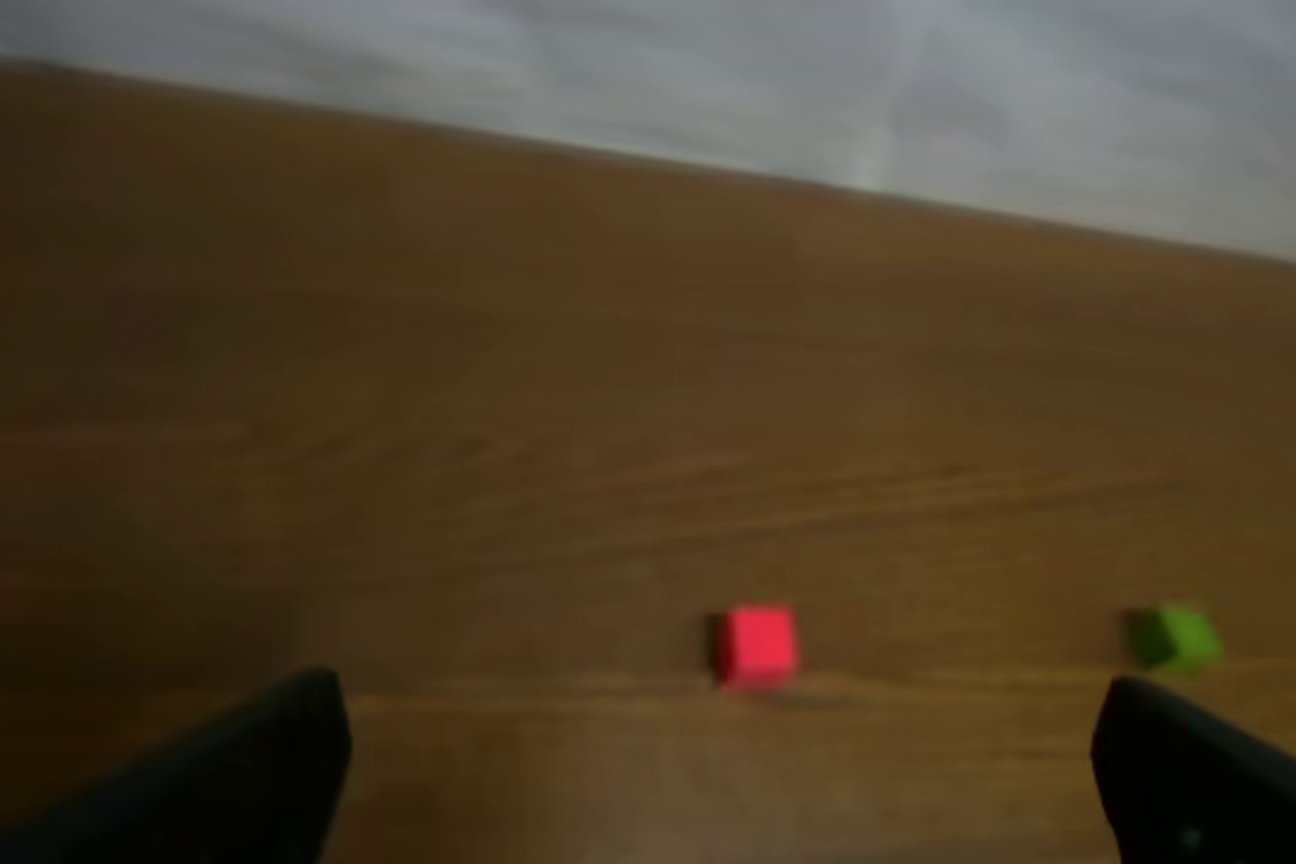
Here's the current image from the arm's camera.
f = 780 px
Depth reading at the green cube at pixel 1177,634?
Roughly 38.9 cm.
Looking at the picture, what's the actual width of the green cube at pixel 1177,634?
Roughly 4.8 cm.
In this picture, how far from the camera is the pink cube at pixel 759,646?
Roughly 32.5 cm.
